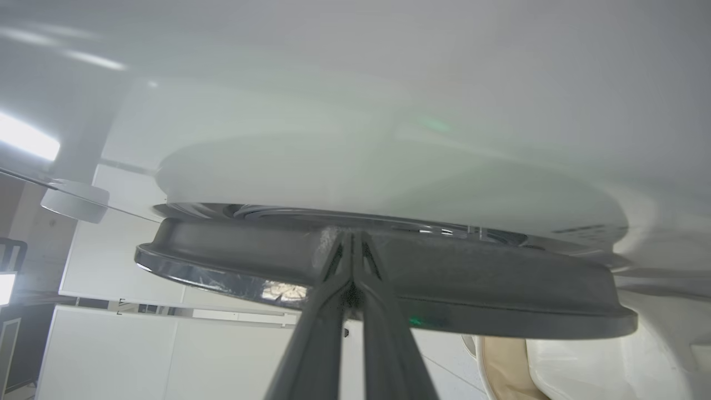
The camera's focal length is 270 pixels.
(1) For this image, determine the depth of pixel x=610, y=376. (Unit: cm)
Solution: Roughly 40 centimetres from the viewpoint.
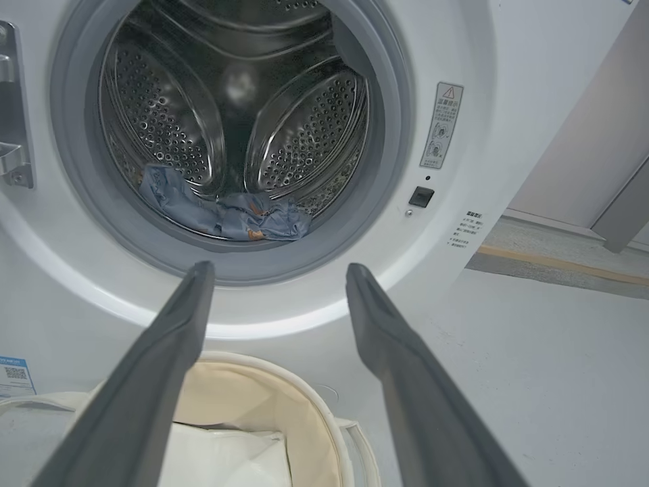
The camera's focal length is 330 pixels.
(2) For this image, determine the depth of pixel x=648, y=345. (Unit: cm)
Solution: Roughly 128 centimetres from the viewpoint.
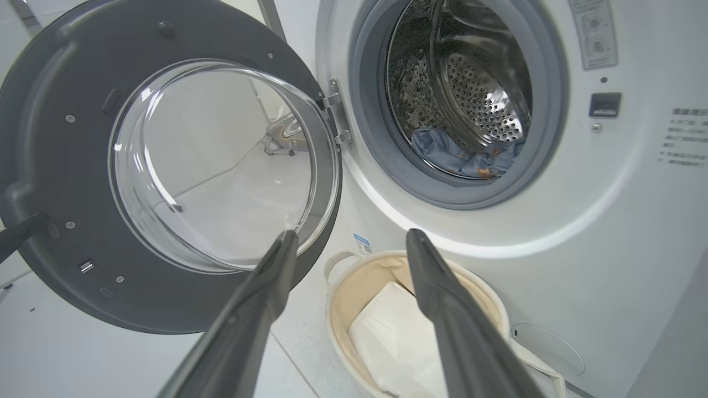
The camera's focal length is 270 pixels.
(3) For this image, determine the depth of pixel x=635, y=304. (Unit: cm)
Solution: Roughly 29 centimetres from the viewpoint.
